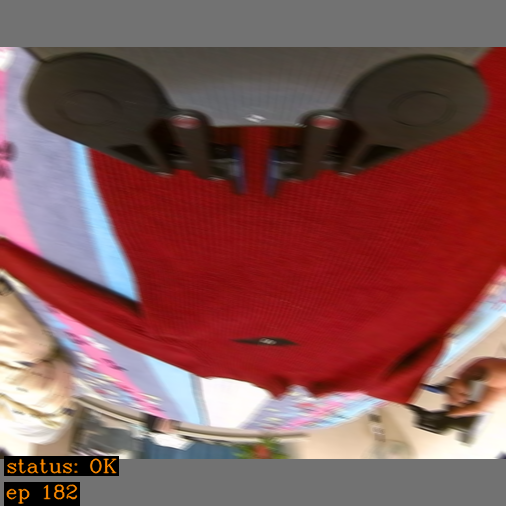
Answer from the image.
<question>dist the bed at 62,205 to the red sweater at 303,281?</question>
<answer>About 25.9 cm.</answer>
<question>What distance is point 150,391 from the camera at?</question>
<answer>It's roughly 62.6 cm from the lens.</answer>
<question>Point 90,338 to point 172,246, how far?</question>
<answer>It comes to 40.5 cm.</answer>
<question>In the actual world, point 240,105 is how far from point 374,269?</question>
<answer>I get 21.0 cm.</answer>
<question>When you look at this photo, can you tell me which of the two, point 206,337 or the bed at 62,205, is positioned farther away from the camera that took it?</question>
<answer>Point 206,337 is farther.</answer>
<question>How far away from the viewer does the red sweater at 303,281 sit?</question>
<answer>22.4 cm, roughly.</answer>
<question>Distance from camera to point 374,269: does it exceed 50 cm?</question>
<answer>no</answer>
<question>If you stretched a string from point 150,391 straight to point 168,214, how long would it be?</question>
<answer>I get 73.0 cm.</answer>
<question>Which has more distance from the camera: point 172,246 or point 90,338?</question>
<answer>Looks like point 90,338.</answer>
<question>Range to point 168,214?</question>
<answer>17.6 cm, roughly.</answer>
